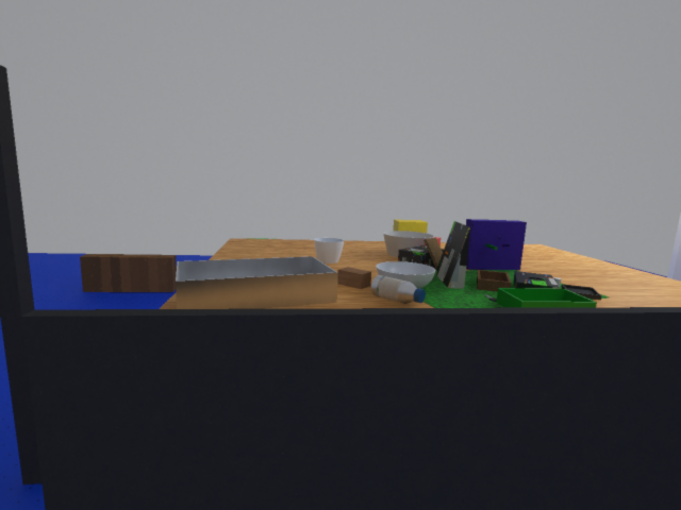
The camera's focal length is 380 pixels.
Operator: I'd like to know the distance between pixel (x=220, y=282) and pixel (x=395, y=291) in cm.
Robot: about 36.1 cm
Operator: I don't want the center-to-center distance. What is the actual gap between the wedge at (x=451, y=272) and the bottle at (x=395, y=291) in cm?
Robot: about 16.8 cm
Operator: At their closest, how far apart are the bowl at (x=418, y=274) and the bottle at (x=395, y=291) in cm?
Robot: about 1.5 cm
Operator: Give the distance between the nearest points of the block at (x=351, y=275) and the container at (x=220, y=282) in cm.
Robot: about 5.6 cm
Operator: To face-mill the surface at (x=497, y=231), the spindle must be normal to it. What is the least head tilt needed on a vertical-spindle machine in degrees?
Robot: about 89 deg
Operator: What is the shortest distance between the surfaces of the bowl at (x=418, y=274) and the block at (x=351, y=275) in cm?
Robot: about 1.3 cm
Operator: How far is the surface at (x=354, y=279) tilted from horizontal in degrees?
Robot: about 89 deg
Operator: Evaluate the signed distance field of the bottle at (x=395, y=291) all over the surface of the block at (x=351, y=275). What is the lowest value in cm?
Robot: about 5.7 cm
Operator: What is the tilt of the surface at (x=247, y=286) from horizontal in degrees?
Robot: about 90 deg
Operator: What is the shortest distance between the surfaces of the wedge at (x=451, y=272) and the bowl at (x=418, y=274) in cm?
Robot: about 5.2 cm
